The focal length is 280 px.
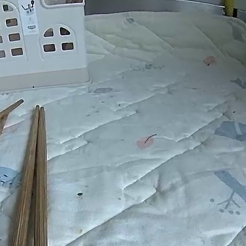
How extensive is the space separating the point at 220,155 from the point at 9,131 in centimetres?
18.5

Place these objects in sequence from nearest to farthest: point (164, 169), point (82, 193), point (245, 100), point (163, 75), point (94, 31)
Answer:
point (82, 193), point (164, 169), point (245, 100), point (163, 75), point (94, 31)

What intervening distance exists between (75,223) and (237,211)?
103mm

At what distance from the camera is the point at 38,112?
0.273 metres

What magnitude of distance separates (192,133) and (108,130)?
76mm

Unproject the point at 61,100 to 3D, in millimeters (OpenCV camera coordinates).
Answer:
(-67, -26, 308)

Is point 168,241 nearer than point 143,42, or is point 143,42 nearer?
point 168,241

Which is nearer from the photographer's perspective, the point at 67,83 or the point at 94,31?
the point at 67,83

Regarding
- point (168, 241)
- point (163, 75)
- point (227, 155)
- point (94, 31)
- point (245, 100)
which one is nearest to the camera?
point (168, 241)

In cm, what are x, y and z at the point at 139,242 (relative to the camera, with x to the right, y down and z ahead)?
(1.0, 6.1, 13.8)

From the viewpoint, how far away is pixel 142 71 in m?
0.418

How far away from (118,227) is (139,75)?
0.925ft

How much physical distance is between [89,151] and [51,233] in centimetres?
8.5

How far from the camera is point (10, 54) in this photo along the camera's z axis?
1.058 ft

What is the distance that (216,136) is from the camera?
0.248 m

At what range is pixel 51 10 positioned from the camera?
0.310 meters

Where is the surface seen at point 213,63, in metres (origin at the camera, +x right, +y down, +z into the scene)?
(0.168, -0.115, 0.486)

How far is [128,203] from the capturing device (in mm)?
165

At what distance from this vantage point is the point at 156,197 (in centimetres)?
17.1

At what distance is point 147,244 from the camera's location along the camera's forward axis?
0.449ft

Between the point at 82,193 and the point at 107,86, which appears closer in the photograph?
the point at 82,193

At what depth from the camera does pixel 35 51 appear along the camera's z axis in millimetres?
327

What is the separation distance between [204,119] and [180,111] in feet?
0.090
